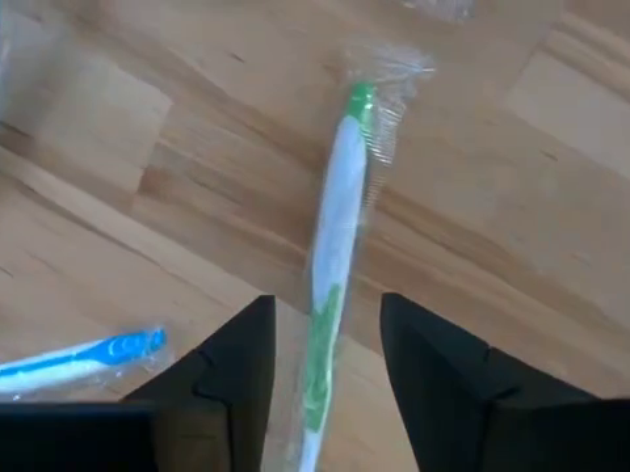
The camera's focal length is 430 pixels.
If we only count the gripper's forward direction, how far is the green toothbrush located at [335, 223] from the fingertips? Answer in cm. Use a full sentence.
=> The green toothbrush located at [335, 223] lies ahead of the gripper tips, along the gripper axis, by 2.7 centimeters.
